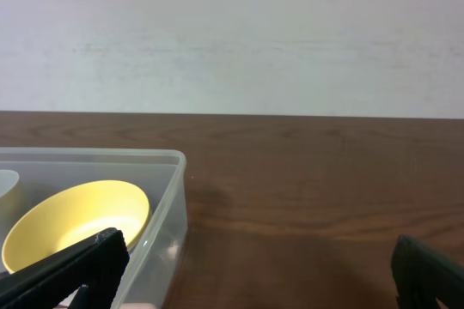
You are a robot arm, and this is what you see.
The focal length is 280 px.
Input: Sideways, where's the yellow bowl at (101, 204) compared to the fingertips?
Output: 0.164 m to the left
Input: how far forward must the claw go to be level with the yellow bowl
Output: 0.172 m
